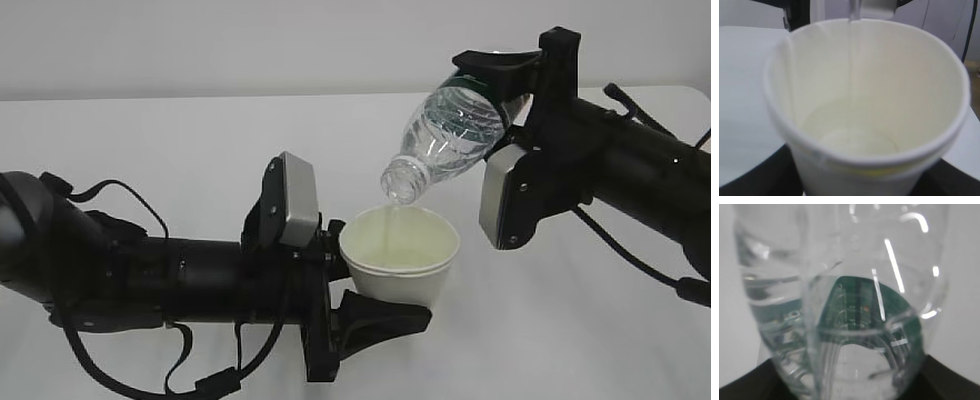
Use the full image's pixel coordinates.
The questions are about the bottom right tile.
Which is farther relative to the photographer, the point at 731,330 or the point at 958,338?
the point at 731,330

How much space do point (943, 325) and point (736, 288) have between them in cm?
35.5

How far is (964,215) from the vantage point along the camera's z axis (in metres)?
0.258

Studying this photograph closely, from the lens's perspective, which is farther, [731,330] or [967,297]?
[731,330]

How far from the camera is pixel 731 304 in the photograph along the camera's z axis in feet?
1.191

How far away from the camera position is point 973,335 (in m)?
0.235

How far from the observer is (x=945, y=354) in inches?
10.03

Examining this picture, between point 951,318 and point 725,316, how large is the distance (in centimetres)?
35.8

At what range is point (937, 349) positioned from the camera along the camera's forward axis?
0.261 meters

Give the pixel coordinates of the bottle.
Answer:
(842, 302)

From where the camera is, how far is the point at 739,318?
35.9 centimetres

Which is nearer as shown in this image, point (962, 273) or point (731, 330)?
point (962, 273)

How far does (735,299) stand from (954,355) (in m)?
0.366

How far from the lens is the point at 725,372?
0.349 meters

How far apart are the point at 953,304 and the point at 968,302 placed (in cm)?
1.8

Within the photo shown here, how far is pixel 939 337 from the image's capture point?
0.862ft

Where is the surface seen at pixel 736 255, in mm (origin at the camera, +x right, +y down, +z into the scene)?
(-212, -72, 374)

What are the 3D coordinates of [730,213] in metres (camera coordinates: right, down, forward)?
(-0.215, -0.146, 0.362)
